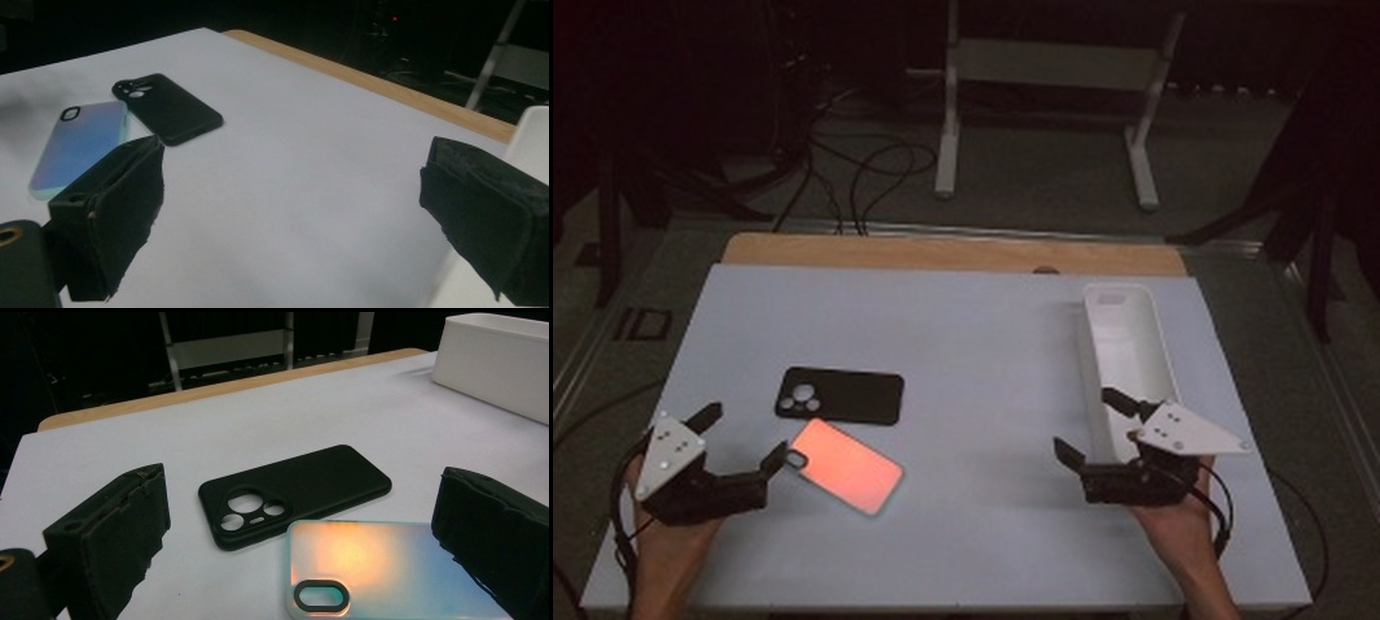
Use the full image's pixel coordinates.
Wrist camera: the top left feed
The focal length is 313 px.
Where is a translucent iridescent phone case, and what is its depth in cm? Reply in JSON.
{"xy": [79, 147], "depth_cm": 31.5}
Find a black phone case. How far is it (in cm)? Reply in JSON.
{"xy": [167, 108], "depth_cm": 38.2}
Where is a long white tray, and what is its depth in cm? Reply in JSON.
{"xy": [541, 132], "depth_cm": 23.4}
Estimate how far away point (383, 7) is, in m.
1.854
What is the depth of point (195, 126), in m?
0.349
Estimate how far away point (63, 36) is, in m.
1.113
